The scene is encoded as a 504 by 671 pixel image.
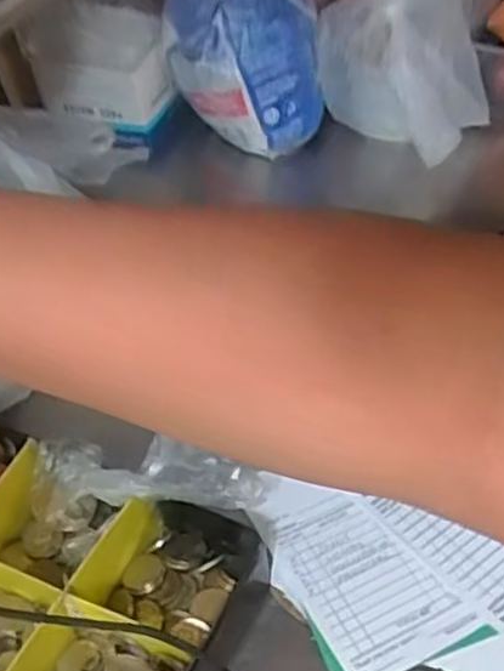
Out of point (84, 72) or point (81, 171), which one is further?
point (84, 72)

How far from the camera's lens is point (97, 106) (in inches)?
28.90

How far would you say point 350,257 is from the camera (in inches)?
9.10

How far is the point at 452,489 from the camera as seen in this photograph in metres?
0.233

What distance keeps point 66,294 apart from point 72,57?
1.704ft

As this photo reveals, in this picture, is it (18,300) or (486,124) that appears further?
(486,124)

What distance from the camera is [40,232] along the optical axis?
22.9cm

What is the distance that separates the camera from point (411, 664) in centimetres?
39.6

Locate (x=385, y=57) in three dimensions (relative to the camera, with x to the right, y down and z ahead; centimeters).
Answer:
(10.4, -20.9, 66.7)

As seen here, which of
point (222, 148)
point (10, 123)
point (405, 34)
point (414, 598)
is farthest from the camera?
point (222, 148)

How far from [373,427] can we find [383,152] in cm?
50.4

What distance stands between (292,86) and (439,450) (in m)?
0.511

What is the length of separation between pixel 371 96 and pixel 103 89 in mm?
220

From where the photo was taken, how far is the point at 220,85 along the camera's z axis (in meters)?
0.691

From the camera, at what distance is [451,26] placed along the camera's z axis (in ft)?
2.183

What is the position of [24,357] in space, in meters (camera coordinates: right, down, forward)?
(-0.065, 0.007, 0.238)

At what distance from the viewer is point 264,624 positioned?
42.6cm

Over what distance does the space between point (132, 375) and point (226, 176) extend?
0.522 meters

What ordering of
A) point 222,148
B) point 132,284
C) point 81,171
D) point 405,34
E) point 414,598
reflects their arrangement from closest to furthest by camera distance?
point 132,284 < point 414,598 < point 81,171 < point 405,34 < point 222,148

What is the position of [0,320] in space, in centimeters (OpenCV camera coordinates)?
(-6.9, -0.3, 23.1)

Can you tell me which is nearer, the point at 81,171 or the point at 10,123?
the point at 10,123

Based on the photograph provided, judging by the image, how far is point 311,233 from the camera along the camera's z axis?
0.237 metres

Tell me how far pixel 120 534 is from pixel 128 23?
1.474ft
